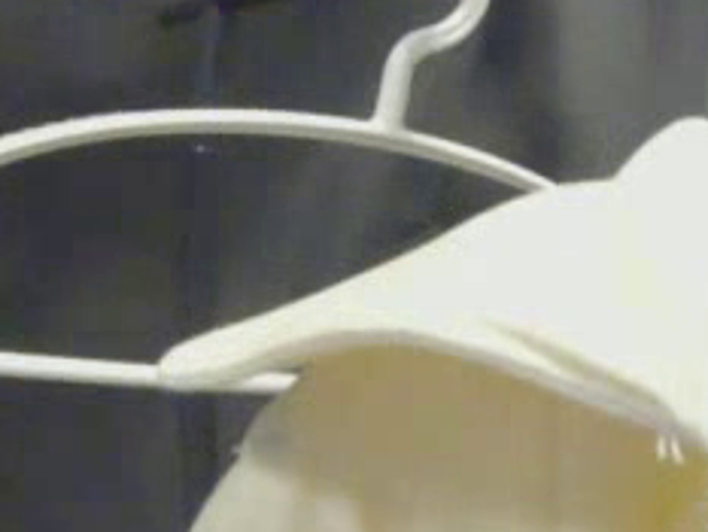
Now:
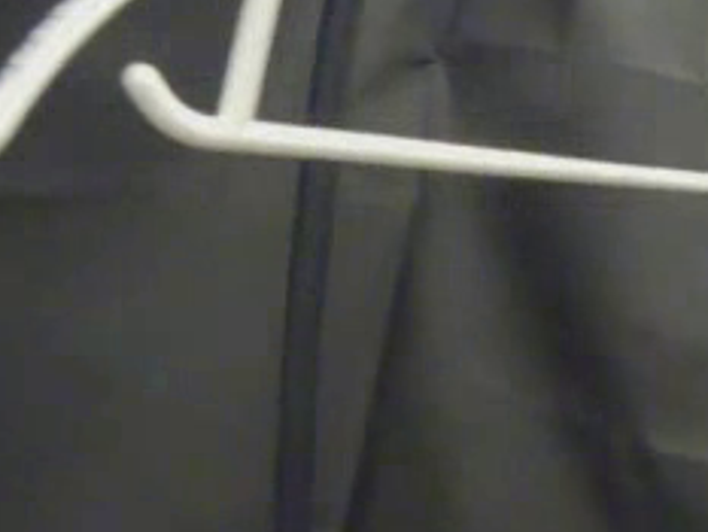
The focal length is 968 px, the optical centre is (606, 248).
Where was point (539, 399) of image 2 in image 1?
out of view
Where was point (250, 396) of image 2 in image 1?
out of view
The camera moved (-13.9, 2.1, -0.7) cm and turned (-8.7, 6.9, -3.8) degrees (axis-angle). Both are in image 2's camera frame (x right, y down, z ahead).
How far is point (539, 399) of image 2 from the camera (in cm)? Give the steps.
In image 1: out of view, so can't triangulate
Depth by eye ~ 105.2 cm
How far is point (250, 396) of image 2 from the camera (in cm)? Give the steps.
In image 1: out of view, so can't triangulate
Depth by eye ~ 95.9 cm
